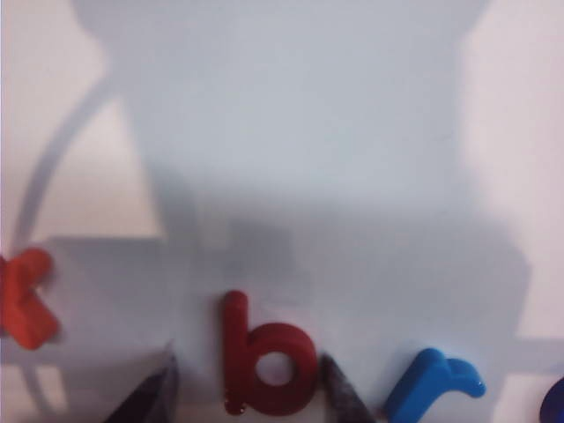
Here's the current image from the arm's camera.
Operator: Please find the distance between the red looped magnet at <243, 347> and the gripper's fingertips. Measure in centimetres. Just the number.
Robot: 0.5
